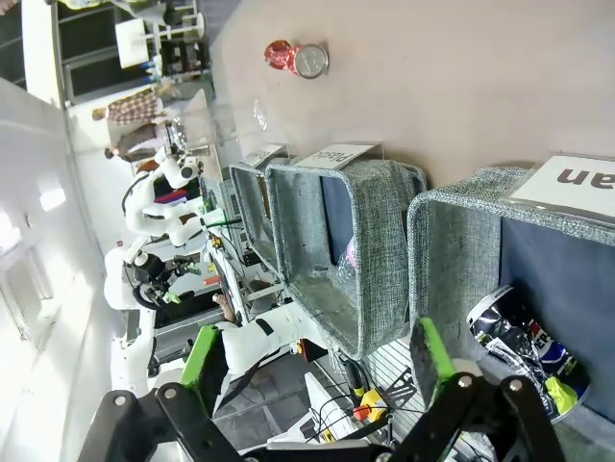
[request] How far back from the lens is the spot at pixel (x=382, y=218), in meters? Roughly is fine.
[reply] 0.34
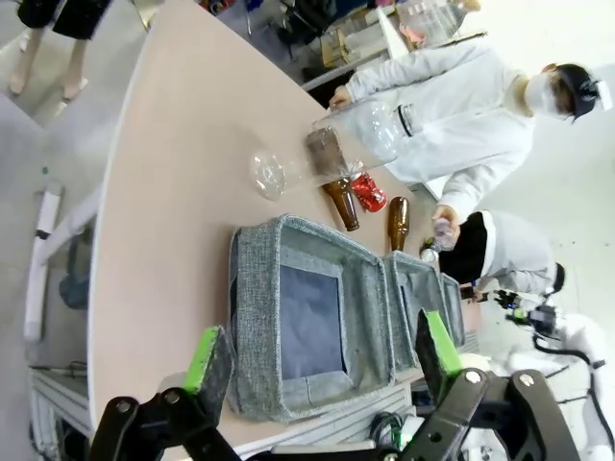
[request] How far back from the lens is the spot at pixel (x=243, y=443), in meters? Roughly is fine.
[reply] 0.34
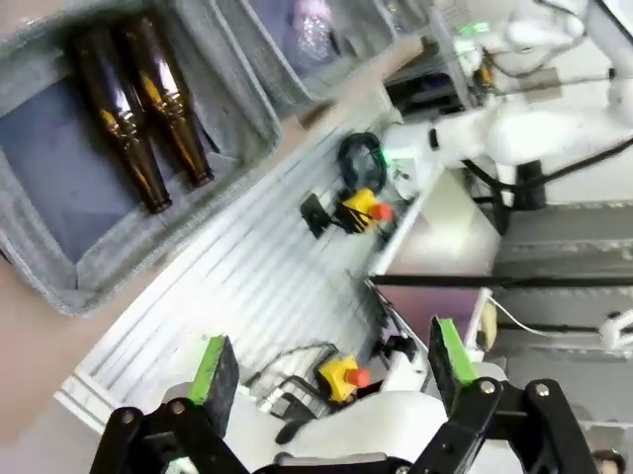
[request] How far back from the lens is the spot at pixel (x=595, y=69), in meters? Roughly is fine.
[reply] 2.10
